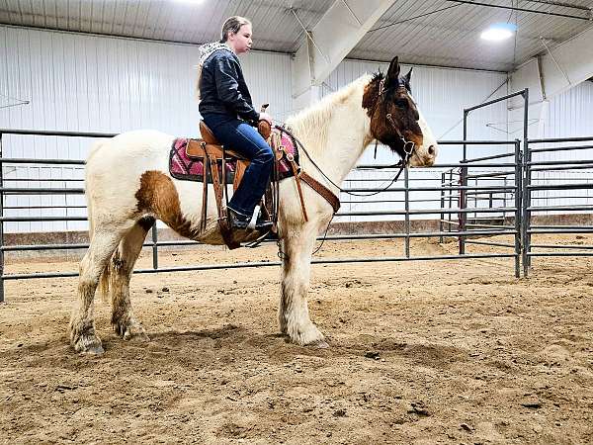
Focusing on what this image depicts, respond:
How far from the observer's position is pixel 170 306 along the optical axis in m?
4.26

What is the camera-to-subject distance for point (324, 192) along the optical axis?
302 centimetres

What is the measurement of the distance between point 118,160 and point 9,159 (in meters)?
2.14

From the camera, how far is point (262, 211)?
292 cm

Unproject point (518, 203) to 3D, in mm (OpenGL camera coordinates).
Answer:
(2886, 251, -5625)

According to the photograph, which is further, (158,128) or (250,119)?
(158,128)

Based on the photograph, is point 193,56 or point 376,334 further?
point 193,56

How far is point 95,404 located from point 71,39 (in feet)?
36.6

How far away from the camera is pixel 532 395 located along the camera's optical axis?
82.7 inches

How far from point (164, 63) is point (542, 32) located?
35.2ft

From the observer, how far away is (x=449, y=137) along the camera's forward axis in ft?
47.5

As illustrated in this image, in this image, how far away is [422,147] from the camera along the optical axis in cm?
311

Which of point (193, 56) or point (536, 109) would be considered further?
point (536, 109)

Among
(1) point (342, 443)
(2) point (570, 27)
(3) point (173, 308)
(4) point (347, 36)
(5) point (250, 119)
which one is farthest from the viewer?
(2) point (570, 27)

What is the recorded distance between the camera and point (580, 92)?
52.4ft

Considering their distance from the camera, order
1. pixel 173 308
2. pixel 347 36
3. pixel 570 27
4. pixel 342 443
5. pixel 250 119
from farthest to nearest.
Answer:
pixel 570 27
pixel 347 36
pixel 173 308
pixel 250 119
pixel 342 443

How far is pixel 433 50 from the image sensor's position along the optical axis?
43.7ft

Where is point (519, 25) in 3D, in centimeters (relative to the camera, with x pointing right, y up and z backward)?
(615, 544, -1193)

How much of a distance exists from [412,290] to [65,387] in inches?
142

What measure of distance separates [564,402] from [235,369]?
1674mm

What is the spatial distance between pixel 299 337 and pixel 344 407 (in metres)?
0.99

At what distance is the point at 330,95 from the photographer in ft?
10.6

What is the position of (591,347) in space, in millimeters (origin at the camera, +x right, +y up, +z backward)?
(1863, -789, -2730)
